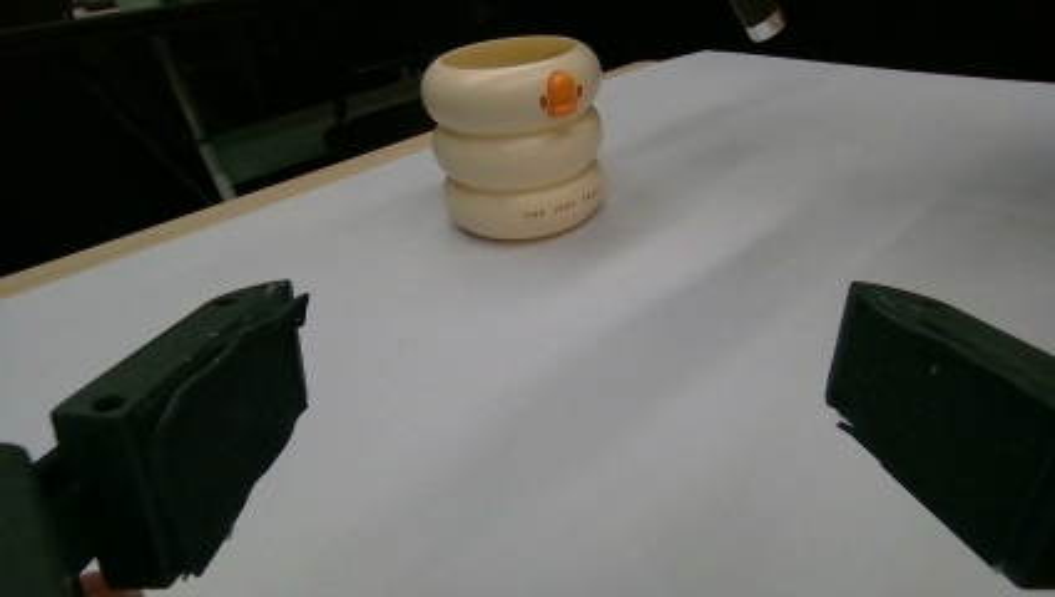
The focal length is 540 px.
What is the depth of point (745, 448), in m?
0.19
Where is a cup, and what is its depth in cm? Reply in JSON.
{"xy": [511, 88], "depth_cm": 27.4}
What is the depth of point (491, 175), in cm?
30.0
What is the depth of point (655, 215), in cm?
34.2
